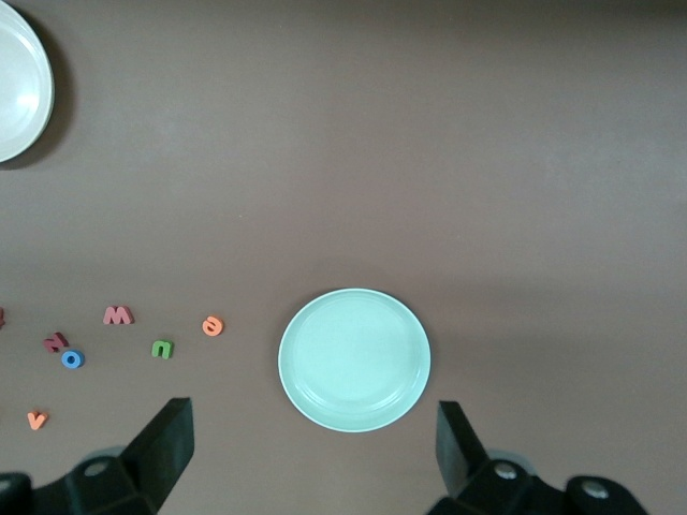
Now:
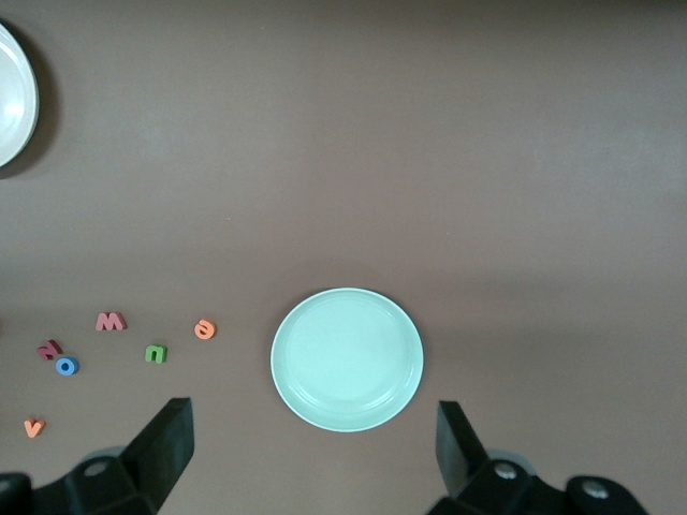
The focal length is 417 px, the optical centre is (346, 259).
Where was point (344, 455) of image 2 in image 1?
[347, 455]
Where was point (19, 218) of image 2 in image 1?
[30, 209]
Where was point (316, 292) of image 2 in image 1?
[325, 292]
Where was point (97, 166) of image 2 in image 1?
[110, 160]
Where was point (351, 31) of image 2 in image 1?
[369, 33]
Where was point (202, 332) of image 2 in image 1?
[210, 328]
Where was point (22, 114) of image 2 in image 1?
[36, 105]
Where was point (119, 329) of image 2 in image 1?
[126, 324]
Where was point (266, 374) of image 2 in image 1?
[273, 373]
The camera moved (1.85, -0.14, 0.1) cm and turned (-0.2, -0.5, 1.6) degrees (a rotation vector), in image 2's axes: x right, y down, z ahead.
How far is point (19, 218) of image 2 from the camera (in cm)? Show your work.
Match in image 1: (30, 209)
Lens distortion: small
Without the rotation = (30, 209) rotated by (0.2, 0.5, -1.6) degrees = (34, 217)
Disparity in x = 34 - 19 = 15 px
Pixels from centre = 34 - 346 = -312 px
Depth = (focal length · move right - pixels from centre · move ahead) / disparity = (417 · 1.85 - (-312) · 0.1) / 15 = (771.45 - (-31.2)) / 15 = 802.65 / 15 = 53.5 cm
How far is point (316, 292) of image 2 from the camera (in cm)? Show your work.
Match in image 1: (325, 292)
Lens distortion: small
Without the rotation = (325, 292) rotated by (0.2, 0.5, -1.6) degrees = (330, 291)
Disparity in x = 330 - 316 = 14 px
Pixels from centre = 330 - 346 = -16 px
Depth = (focal length · move right - pixels from centre · move ahead) / disparity = (417 · 1.85 - (-16) · 0.1) / 14 = (771.45 - (-1.6)) / 14 = 773.05 / 14 = 55.2 cm
